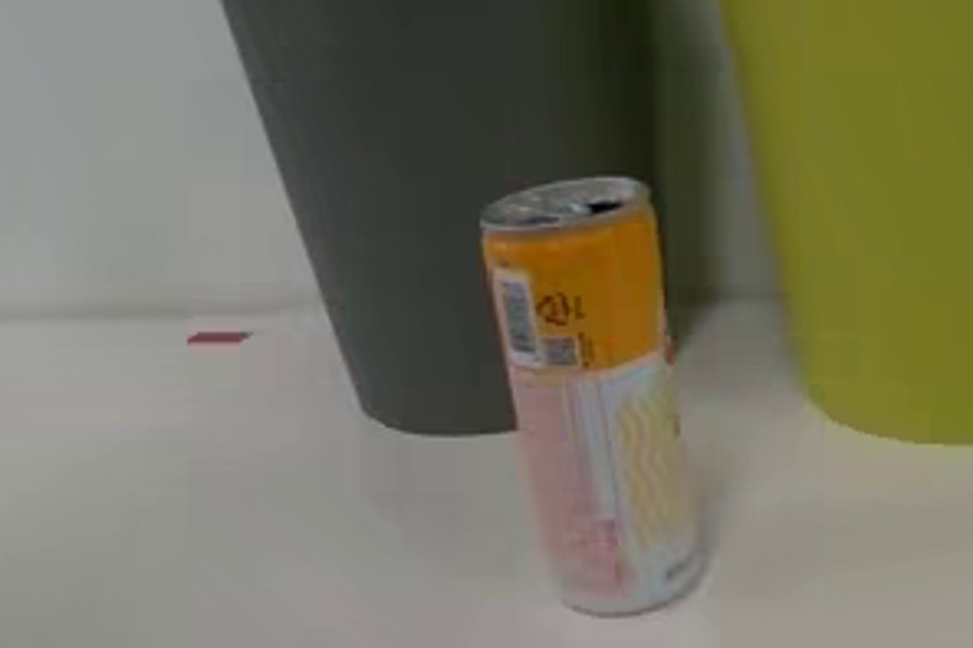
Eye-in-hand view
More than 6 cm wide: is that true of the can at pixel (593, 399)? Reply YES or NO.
NO

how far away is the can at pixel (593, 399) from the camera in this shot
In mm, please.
388 mm

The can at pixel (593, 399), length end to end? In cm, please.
14.1 cm

